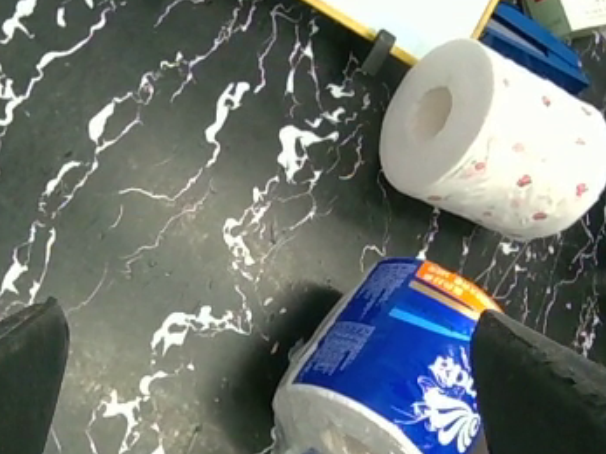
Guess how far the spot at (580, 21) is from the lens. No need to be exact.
The camera is 0.61 metres from the spot at (580, 21).

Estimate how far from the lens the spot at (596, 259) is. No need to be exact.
That's 0.61 metres.

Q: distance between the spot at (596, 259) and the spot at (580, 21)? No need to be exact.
Estimated: 0.21 metres.

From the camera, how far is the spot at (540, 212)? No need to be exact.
Maybe 0.47 metres.

